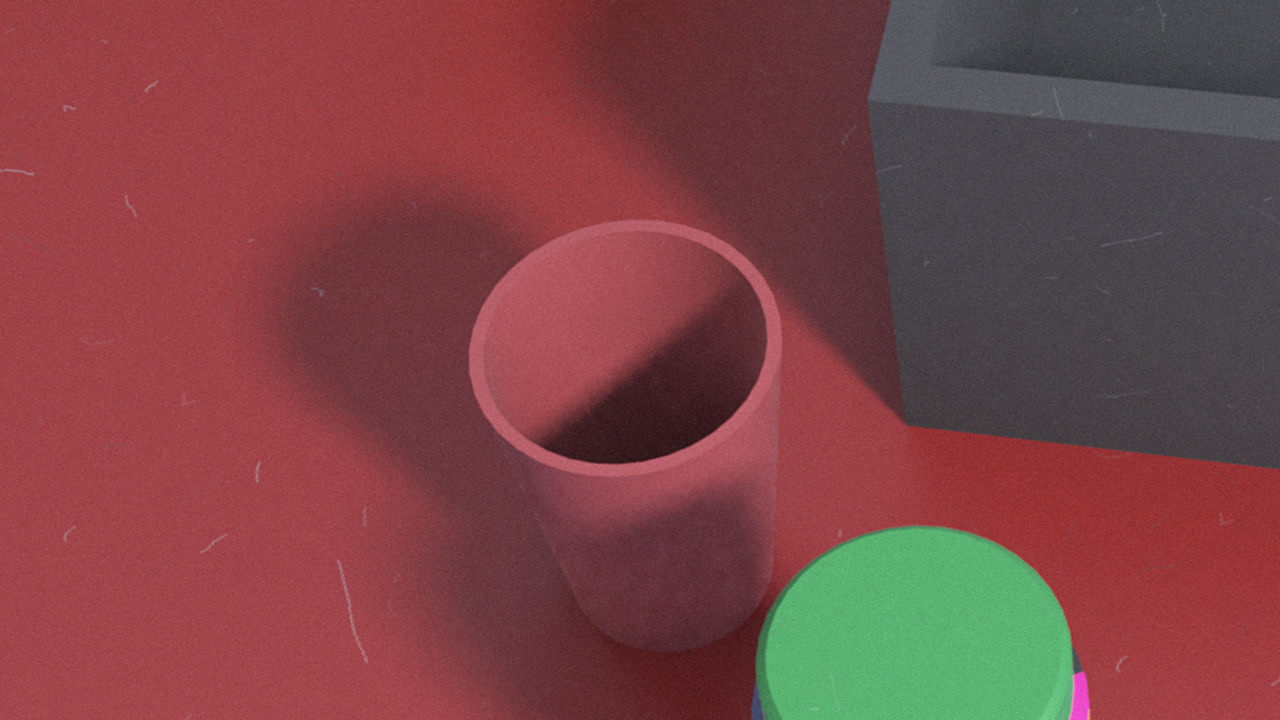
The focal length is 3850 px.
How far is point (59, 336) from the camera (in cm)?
94.2
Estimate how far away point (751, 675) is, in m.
0.86
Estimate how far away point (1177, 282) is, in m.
0.83
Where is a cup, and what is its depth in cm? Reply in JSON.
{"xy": [635, 389], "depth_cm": 86.7}
